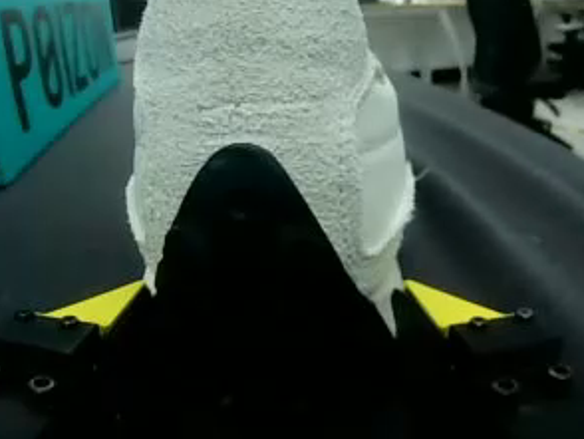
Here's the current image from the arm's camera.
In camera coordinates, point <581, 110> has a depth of 242 cm.
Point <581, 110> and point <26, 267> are 323 cm apart.
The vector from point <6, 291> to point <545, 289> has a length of 23 cm.
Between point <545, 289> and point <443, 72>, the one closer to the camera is point <545, 289>.
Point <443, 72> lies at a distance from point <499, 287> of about 364 cm.
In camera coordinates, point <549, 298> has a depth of 14 cm.
